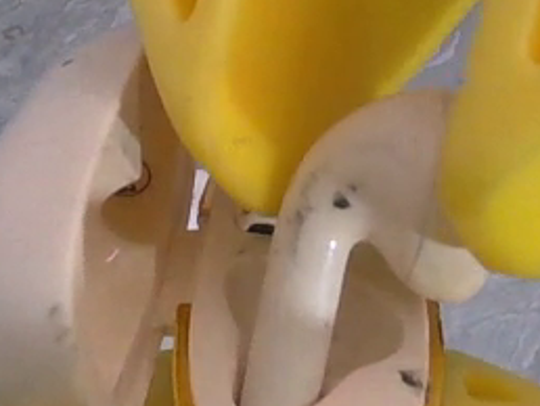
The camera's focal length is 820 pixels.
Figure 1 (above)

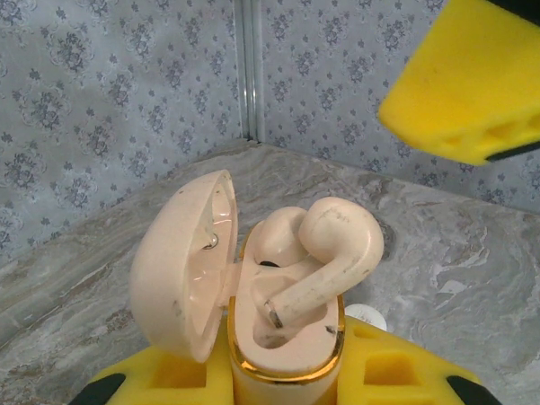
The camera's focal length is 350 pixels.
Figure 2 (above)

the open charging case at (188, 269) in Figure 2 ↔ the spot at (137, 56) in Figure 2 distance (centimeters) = 60.1
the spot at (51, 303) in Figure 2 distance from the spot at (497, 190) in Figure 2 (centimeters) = 71.3
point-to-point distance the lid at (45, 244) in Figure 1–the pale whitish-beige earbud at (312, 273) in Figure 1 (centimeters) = 2.0
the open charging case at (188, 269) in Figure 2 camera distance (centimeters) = 6.1
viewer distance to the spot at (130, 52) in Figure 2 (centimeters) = 56.1
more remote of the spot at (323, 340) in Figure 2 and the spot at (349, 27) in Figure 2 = spot at (349, 27) in Figure 2
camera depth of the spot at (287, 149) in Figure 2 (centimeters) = 84.8
